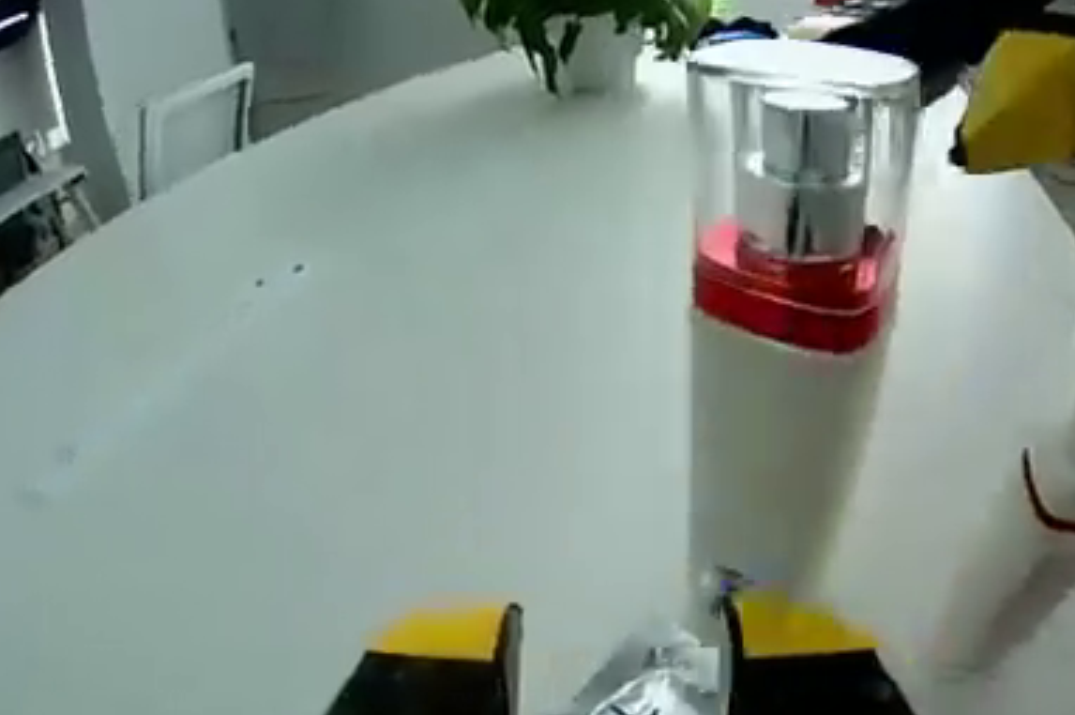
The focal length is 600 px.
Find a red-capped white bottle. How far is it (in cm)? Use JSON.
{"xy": [806, 122], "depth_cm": 9.0}
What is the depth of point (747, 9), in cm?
203.9
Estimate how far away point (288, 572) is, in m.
0.20
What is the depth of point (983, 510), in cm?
20.1
